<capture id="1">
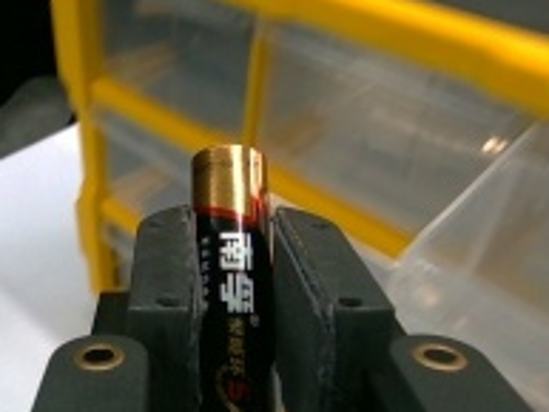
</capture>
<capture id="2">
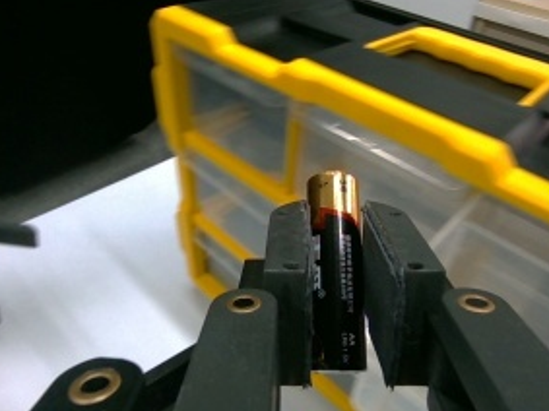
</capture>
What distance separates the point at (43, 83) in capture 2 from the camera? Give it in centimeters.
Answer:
~129.3 centimeters.
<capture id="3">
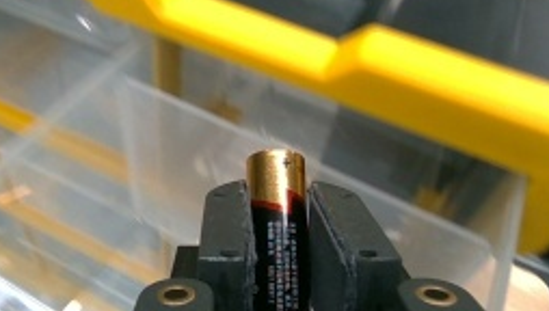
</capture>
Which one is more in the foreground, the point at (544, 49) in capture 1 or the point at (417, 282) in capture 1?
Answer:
The point at (417, 282) in capture 1.
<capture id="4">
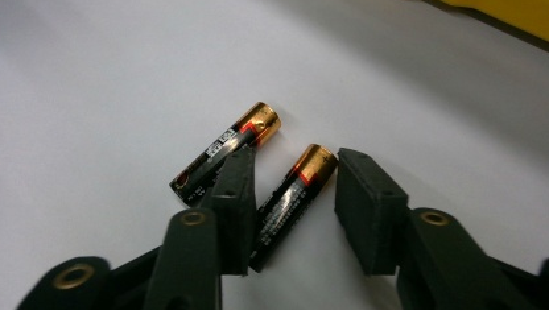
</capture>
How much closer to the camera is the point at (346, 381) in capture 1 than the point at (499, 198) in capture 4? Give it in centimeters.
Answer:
3.0 centimeters.
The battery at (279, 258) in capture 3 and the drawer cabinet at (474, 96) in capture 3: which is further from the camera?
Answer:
The drawer cabinet.
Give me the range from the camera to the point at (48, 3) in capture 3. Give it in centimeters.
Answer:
~15.9 centimeters.
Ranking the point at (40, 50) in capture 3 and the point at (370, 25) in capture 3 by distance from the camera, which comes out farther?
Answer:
The point at (40, 50) in capture 3.
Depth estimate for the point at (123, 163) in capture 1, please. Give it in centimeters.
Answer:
~40.3 centimeters.
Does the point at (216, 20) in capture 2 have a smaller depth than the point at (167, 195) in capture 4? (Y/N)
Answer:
N.
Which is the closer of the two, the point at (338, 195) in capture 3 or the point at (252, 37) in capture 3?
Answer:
The point at (338, 195) in capture 3.
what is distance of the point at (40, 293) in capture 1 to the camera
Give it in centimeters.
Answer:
~51.2 centimeters.
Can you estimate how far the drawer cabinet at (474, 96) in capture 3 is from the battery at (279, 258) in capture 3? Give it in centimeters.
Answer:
~6.7 centimeters.
